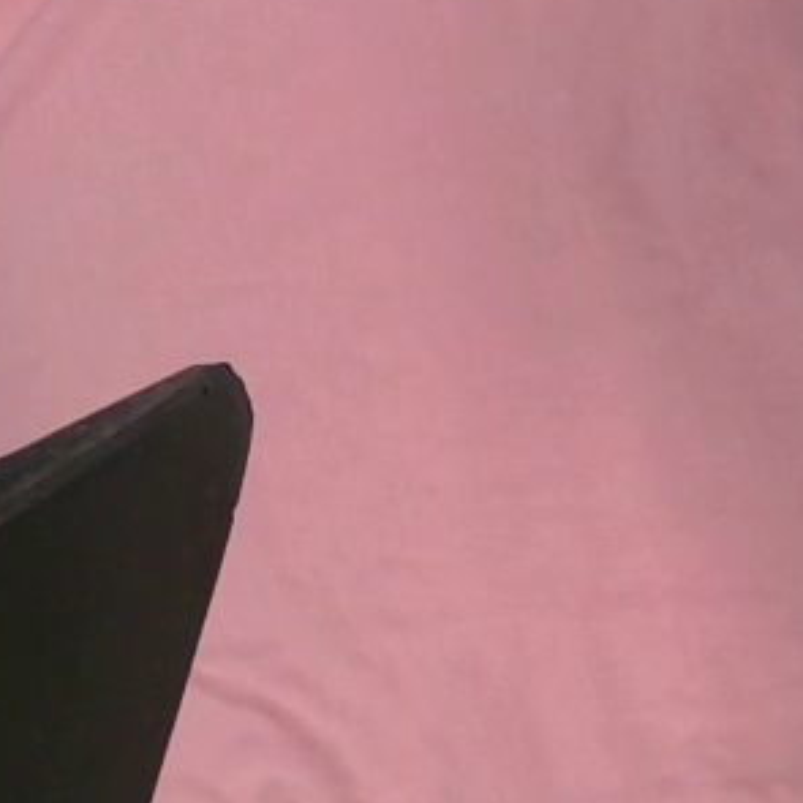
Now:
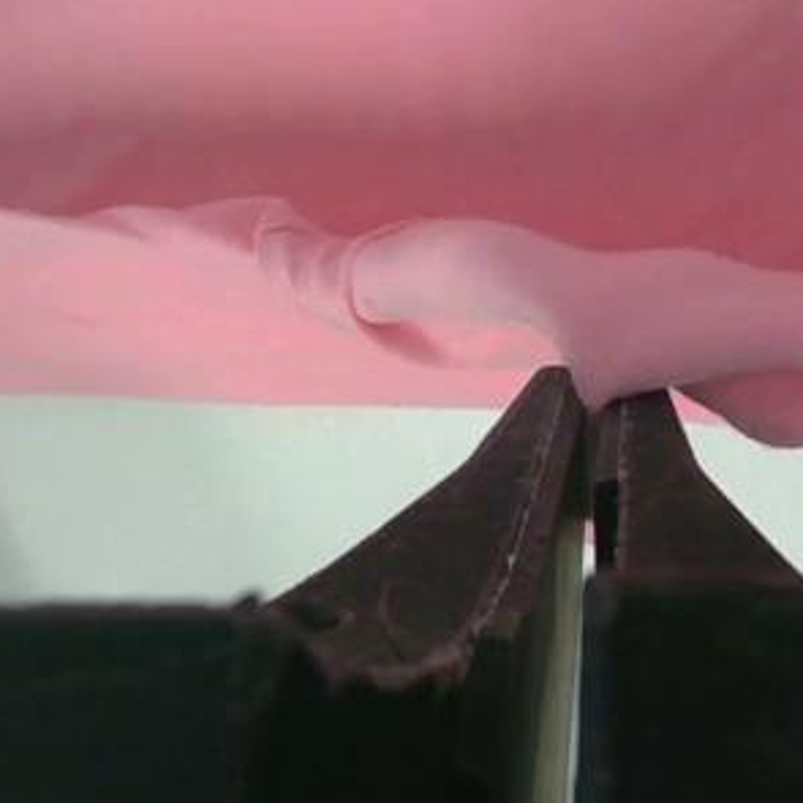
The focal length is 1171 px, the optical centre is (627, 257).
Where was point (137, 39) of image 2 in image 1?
hidden
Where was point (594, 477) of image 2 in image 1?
on the gripper
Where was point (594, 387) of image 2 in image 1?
moved
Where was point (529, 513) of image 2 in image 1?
on the gripper
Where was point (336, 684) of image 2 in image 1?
on the gripper
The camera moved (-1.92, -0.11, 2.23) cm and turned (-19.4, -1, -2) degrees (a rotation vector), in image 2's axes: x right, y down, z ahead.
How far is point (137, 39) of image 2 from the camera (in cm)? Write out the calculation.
Match in image 1: hidden, so can't triangulate
Estimated depth ≈ 33.7 cm
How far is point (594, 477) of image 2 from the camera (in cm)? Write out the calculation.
Match in image 1: it moves with the camera, so can't triangulate
Estimated depth ≈ 10.7 cm
